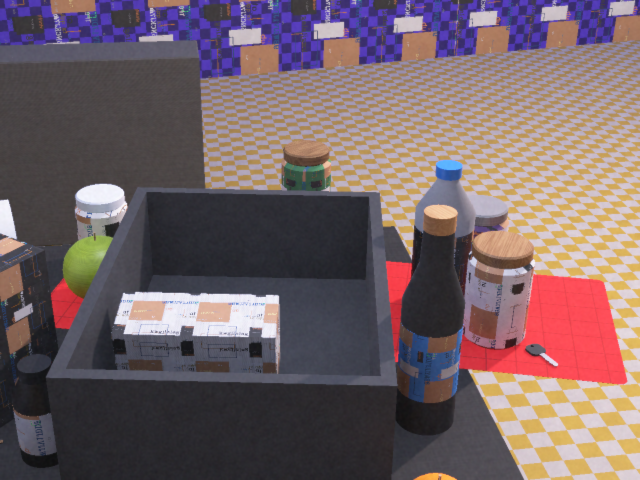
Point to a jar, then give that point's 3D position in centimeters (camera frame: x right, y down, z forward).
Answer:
(498, 289), at (19.5, 5.4, 100.6)

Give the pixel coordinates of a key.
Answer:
[541,352]

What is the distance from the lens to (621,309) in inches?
93.42

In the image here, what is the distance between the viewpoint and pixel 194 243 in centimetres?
116.2

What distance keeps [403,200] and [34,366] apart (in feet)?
7.198

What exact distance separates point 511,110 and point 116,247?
9.728ft

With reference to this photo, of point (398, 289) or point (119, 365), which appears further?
point (398, 289)

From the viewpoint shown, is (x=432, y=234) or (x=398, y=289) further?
(x=398, y=289)

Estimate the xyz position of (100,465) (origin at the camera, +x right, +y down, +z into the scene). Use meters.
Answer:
(-0.198, 0.203, 0.830)

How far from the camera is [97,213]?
1.161 m

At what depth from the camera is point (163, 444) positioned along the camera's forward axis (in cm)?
81.8

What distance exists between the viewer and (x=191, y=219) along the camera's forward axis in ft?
3.762

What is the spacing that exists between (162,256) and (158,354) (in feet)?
0.907

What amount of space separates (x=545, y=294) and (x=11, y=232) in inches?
25.31

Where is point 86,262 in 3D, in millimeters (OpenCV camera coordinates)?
(-275, 26, 1085)

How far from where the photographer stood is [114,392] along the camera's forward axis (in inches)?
31.21

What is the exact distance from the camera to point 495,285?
1.005 metres

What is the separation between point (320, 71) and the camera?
13.717 ft

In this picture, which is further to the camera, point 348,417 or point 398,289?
point 398,289
